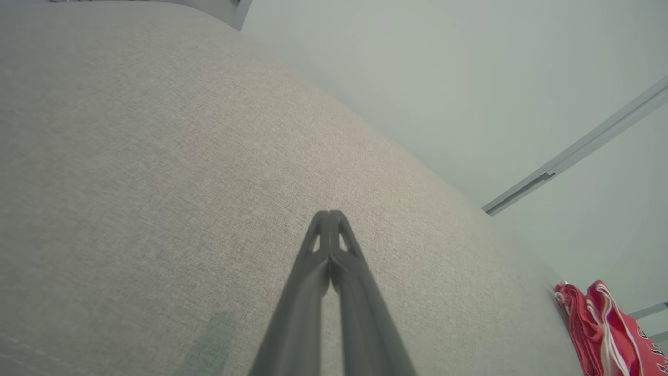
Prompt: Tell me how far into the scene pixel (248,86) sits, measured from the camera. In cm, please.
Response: Pixel (248,86) sits about 30.3 centimeters away.

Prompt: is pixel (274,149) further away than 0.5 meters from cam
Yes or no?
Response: no

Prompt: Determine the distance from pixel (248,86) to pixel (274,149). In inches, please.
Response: My estimate is 4.2 inches.

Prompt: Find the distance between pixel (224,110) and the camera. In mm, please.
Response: 249 millimeters.

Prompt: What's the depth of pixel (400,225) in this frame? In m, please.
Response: Somewhere near 0.286 meters.

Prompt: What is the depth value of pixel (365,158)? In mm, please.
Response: Somewhere near 346 millimeters.

